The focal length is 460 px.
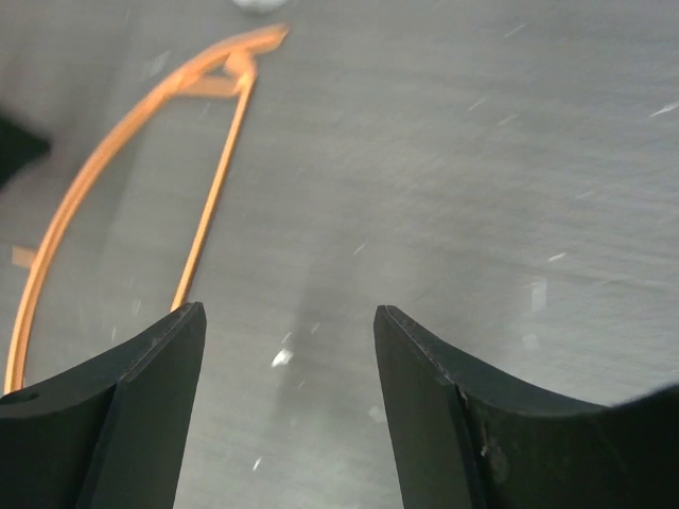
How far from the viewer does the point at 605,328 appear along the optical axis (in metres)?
0.265

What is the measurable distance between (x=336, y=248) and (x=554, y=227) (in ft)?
0.421

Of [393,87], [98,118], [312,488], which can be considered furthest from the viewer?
[98,118]

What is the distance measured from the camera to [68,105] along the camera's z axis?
1.127 ft

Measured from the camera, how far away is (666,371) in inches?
10.09

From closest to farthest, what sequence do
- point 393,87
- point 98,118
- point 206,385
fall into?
point 206,385 → point 393,87 → point 98,118

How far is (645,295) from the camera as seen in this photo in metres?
0.266

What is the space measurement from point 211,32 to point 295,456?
12.06 inches

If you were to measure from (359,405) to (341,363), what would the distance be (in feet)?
0.086

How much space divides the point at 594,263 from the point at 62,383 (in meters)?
0.276

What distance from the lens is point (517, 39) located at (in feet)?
1.021

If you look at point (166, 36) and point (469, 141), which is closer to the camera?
point (469, 141)

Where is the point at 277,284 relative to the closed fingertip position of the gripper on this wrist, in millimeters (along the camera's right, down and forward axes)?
(-23, -1, 143)

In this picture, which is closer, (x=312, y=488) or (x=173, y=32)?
(x=312, y=488)

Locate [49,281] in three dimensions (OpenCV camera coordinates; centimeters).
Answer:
(-20.8, 1.9, 30.9)

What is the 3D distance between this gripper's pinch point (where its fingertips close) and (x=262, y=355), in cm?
14.3

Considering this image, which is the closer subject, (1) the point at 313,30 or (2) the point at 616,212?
(2) the point at 616,212

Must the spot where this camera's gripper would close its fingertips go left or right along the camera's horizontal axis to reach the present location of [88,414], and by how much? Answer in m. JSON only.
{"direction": "left", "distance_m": 0.020}

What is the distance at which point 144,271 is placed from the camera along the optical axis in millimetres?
303

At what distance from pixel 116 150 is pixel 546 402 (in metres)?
0.337

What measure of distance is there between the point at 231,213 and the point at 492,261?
0.550 feet

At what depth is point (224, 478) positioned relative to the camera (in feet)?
0.870

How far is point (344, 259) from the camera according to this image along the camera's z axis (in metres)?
0.290

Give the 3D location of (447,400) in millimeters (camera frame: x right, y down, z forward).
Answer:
(19, 26, 82)

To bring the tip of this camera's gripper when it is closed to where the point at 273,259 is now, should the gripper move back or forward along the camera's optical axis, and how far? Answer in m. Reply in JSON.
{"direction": "forward", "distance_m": 0.147}

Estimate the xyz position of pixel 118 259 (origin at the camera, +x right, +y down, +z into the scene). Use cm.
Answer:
(-15.5, 0.3, 30.7)

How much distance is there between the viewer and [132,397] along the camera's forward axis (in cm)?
8.1
